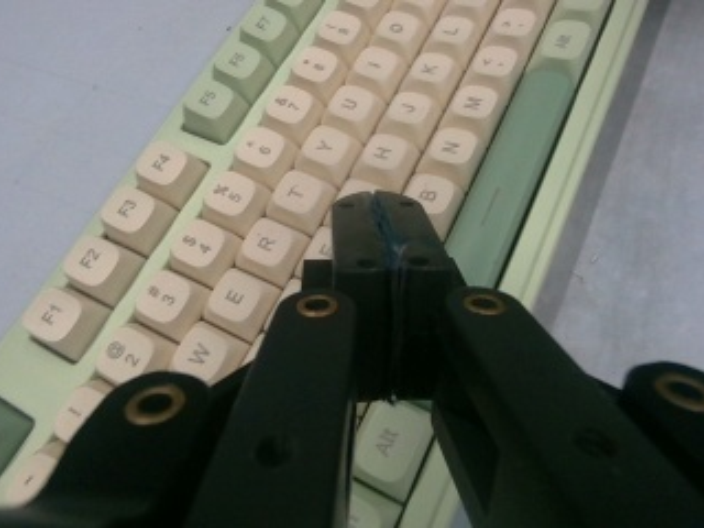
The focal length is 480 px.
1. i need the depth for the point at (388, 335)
around 0.086 m
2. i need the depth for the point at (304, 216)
around 0.147 m
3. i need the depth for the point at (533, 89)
around 0.155 m
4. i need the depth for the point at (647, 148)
around 0.171 m
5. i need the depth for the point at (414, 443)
around 0.116 m
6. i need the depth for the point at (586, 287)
around 0.153 m
